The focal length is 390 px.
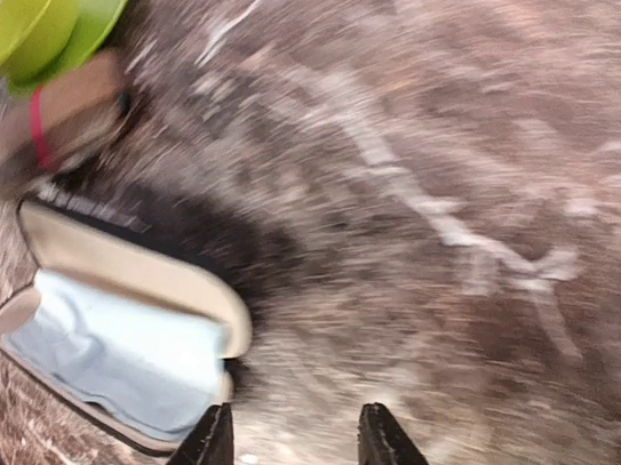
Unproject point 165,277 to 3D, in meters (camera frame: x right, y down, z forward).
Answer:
(-0.065, 0.020, 0.167)

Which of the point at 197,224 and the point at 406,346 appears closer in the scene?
the point at 406,346

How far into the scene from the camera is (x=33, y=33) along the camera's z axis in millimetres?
208

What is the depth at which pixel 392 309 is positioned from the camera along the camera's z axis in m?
0.178

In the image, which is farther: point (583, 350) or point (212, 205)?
point (212, 205)

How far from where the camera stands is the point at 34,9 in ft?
0.839

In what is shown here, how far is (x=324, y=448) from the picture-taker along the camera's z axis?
172 mm

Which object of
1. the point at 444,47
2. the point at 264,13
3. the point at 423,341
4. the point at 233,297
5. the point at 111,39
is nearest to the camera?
the point at 233,297

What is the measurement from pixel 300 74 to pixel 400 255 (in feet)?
0.377

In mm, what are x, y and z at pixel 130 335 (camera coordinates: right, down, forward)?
(-95, 55, 188)

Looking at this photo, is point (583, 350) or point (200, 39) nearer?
point (583, 350)

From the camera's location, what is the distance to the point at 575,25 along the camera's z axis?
18.2cm

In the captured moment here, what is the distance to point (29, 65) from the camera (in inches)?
9.10

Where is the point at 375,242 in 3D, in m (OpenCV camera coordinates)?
(0.031, 0.005, 0.186)

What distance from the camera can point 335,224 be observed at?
0.627ft

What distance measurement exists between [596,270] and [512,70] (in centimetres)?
11.6

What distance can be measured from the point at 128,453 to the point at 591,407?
0.834 feet

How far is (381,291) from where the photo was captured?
18.1cm

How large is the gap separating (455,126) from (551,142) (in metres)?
0.054

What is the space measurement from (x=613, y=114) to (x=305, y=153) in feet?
0.587

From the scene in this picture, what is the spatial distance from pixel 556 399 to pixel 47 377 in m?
0.252

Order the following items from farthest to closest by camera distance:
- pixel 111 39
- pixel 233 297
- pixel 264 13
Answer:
pixel 111 39, pixel 264 13, pixel 233 297

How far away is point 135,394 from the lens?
17.0 centimetres
